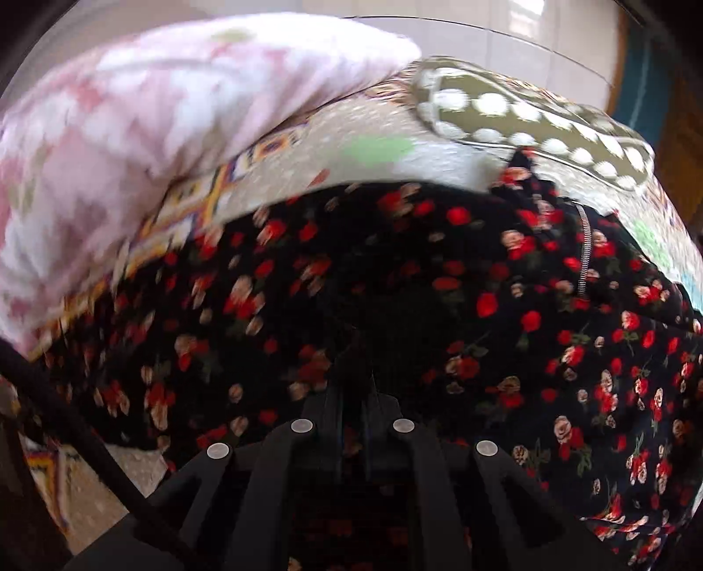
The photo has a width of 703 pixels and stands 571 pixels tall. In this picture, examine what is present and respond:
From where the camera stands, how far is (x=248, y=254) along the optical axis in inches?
7.83

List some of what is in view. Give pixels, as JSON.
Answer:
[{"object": "flowered garment", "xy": [483, 272]}, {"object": "zip", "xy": [585, 251]}]

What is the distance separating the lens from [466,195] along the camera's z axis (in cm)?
17.2

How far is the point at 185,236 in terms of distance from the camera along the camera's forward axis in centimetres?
24.8

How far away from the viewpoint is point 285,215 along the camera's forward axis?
0.673ft

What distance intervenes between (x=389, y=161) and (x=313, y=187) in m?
0.091

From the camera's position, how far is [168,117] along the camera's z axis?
202 millimetres

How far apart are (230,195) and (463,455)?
309mm

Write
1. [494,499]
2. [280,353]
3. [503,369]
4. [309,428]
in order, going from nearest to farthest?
[494,499] < [309,428] < [503,369] < [280,353]

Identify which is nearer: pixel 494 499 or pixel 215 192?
pixel 494 499

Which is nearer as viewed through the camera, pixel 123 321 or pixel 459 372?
pixel 459 372

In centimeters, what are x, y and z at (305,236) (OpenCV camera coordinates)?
(-3.1, -4.9, 19.6)

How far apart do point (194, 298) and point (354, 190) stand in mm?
150

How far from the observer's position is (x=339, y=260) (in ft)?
0.606

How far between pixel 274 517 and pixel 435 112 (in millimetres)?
393

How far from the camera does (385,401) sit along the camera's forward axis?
0.091 m

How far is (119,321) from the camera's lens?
0.618 feet

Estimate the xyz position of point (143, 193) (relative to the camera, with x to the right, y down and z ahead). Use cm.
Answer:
(-26.0, -14.0, 25.2)
